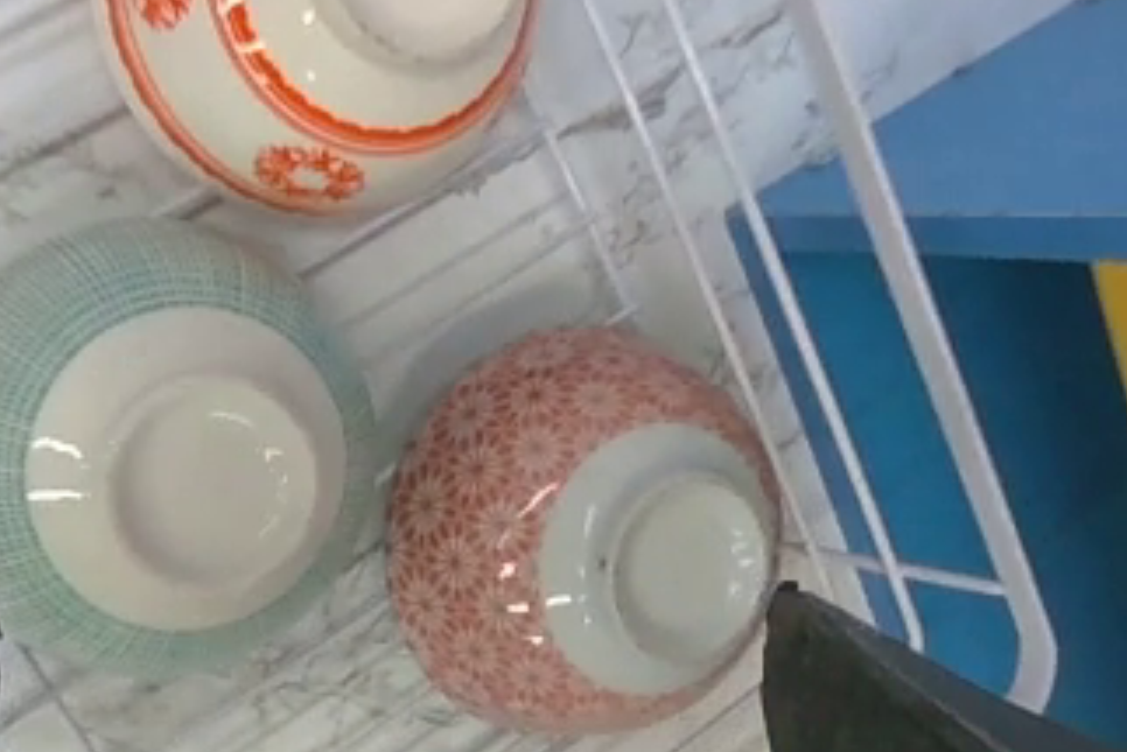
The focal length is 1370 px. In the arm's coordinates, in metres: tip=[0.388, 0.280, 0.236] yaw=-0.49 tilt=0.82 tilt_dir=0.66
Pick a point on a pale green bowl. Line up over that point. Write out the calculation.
Pale green bowl: pixel (92, 281)
Spot straight below the gripper: (97, 461)
Gap right in the image ≈ 0.004 m
Gap up in the image ≈ 0.036 m
Image right, in the arm's axes = (cos(yaw), sin(yaw)) = (cos(-0.49), sin(-0.49)) = (0.882, -0.471)
Image up, in the arm's axes = (-sin(yaw), cos(yaw)) = (0.471, 0.882)
Move = gap right × image right + gap up × image up = 0.004 × (0.882, -0.471) + 0.036 × (0.471, 0.882) = (0.020, 0.030) m
Goal = tip + move = (0.388, 0.280) + (0.020, 0.030) = (0.408, 0.310) m
Length of the move = √(0.020² + 0.030²) = 0.036 m
Already lined up (within 0.02 m)? 0.036 ≥ 0.02, so no
